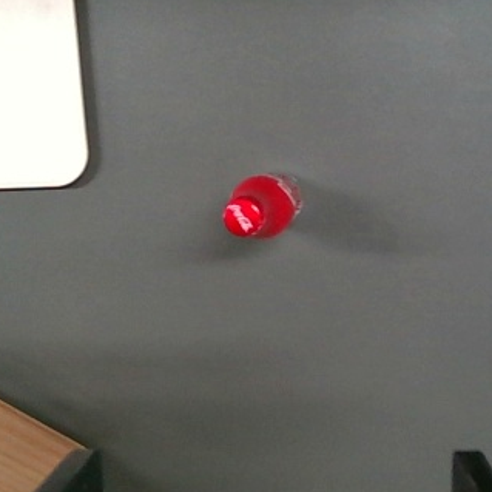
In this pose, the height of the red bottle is 19.0 centimetres.
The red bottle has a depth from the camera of 42.3 centimetres.
